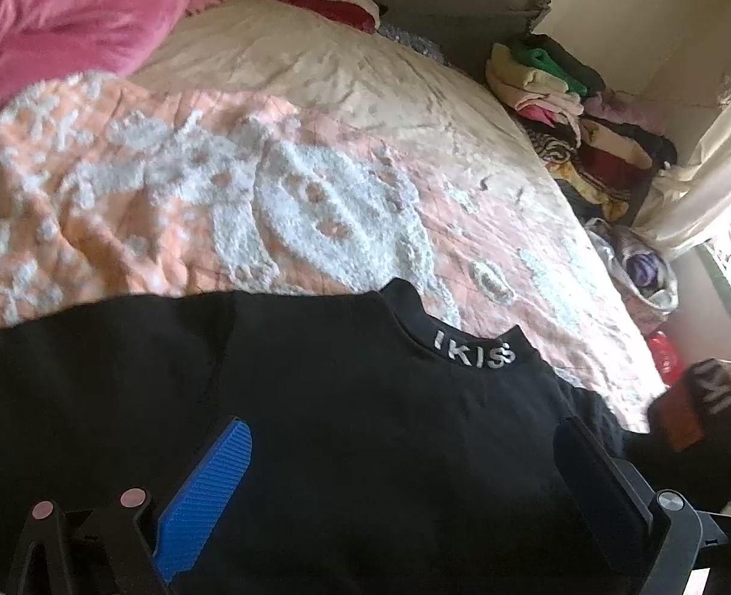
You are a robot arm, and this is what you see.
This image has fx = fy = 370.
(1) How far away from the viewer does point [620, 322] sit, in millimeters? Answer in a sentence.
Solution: Point [620, 322] appears at a camera distance of 527 millimetres.
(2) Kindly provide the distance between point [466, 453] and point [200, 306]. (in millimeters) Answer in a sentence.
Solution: distance from point [466, 453] to point [200, 306] is roughly 190 millimetres
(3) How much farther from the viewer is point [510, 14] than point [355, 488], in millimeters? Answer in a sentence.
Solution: Point [510, 14] is more remote from the camera than point [355, 488] by 1178 millimetres.
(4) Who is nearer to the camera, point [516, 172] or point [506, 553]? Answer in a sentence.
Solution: In this photo, of point [516, 172] and point [506, 553], the one closer to the camera is point [506, 553].
